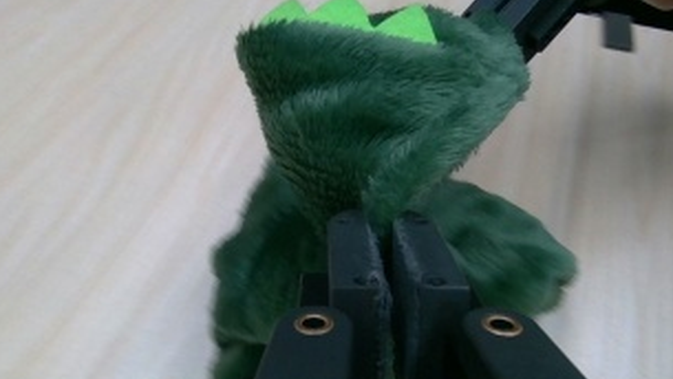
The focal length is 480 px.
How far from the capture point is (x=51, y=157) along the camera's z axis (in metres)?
0.280

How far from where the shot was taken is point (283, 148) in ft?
0.400

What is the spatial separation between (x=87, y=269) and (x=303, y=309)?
0.197 m

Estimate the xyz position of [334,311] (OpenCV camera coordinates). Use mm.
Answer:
(0, 19, 74)

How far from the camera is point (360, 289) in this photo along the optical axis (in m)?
0.078

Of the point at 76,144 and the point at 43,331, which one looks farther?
the point at 76,144

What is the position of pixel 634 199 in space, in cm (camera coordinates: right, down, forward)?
(16.4, 0.6, 26.2)

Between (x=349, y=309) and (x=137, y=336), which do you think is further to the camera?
(x=137, y=336)

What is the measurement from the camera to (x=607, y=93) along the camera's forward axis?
1.045ft

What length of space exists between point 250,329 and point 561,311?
14.5cm

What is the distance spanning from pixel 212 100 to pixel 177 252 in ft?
0.380

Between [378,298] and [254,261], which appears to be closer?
[378,298]

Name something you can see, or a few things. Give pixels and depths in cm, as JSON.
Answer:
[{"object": "fur", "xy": [369, 139], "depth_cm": 11.3}]

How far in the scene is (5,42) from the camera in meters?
0.351

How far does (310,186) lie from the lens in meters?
0.124

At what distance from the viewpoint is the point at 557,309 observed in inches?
8.66

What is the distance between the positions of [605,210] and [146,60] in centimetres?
30.6

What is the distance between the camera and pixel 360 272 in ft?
0.273
